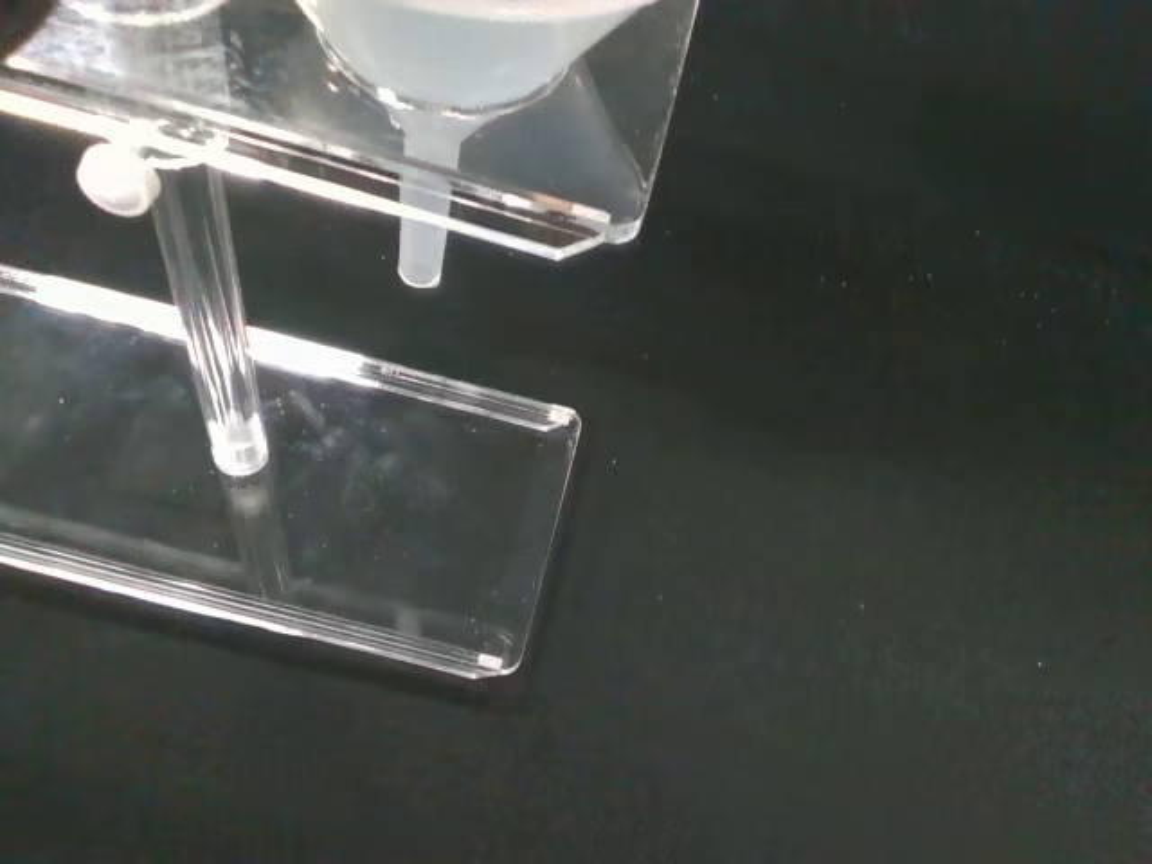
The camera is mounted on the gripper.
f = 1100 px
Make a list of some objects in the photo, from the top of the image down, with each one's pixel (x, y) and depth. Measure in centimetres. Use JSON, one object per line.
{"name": "white plastic funnel", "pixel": [449, 65], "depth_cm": 16.5}
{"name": "clear acrylic stand", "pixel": [186, 456], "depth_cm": 34.0}

